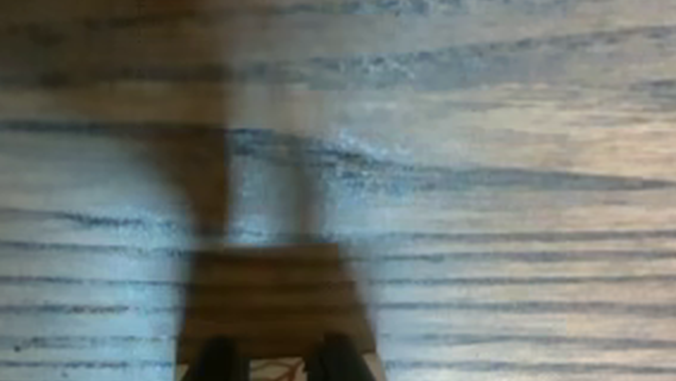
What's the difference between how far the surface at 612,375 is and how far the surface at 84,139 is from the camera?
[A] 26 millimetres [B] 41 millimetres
B
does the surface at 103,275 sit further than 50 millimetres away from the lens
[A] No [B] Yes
B
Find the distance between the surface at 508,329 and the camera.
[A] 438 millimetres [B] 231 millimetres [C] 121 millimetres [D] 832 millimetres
C
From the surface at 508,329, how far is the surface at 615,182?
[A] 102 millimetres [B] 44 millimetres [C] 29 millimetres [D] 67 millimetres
C
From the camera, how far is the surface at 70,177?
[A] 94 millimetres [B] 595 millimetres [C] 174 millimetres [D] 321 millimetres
A
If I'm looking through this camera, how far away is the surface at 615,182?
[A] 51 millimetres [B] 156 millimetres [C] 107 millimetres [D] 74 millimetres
C
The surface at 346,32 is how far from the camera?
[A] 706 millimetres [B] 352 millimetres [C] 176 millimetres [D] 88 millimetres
D
